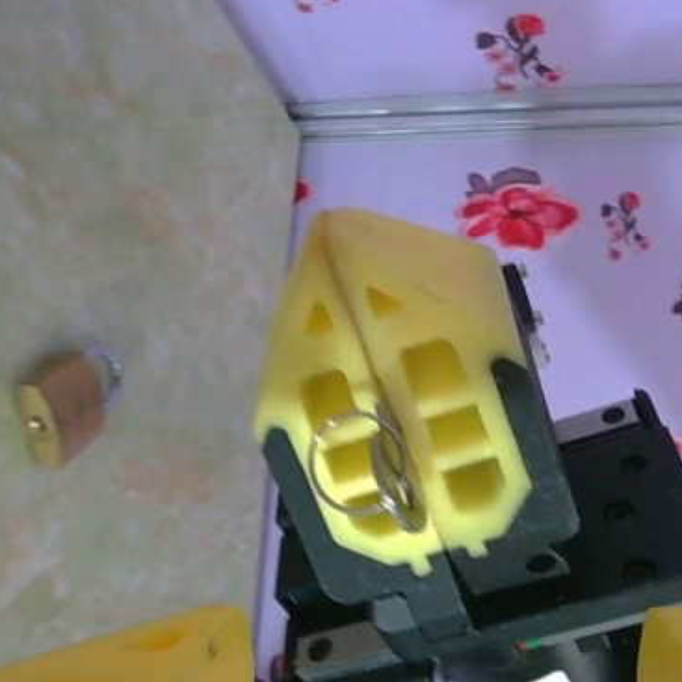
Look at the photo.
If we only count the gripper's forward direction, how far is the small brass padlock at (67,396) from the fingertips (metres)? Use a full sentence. The small brass padlock at (67,396) lies ahead of the gripper tips, along the gripper axis, by 0.235 metres.
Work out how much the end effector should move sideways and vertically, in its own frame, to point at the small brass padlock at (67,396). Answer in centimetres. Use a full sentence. The gripper should go 18.8 centimetres to the left and 11.5 centimetres down.
